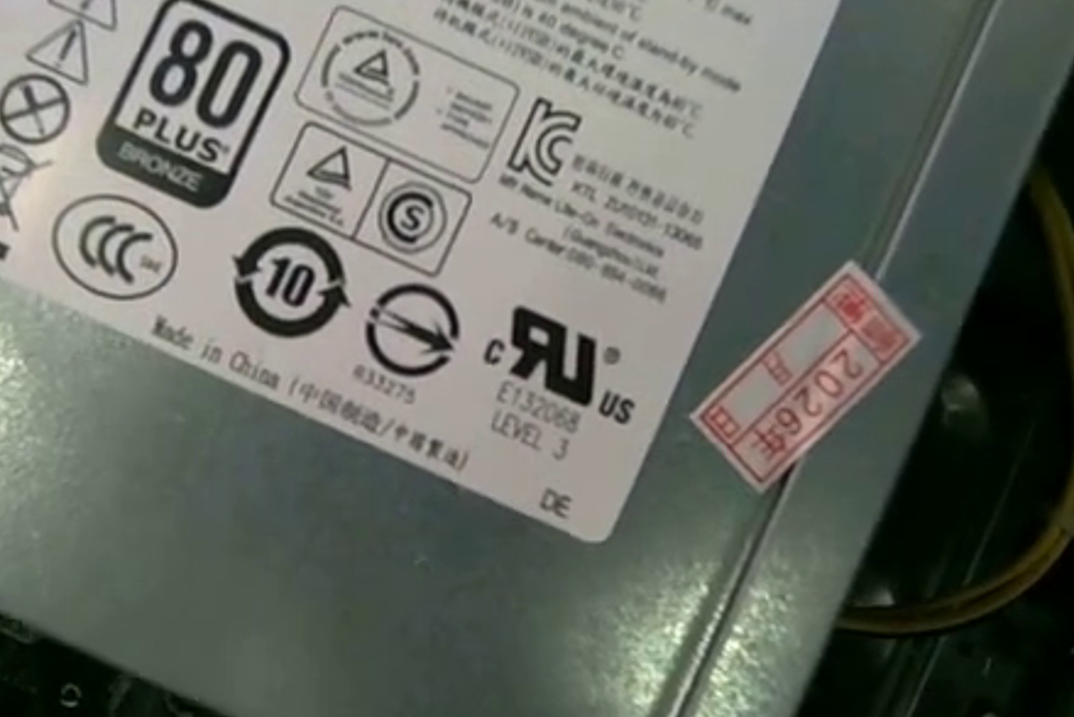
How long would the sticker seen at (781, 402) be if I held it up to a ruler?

Roughly 1.5 cm

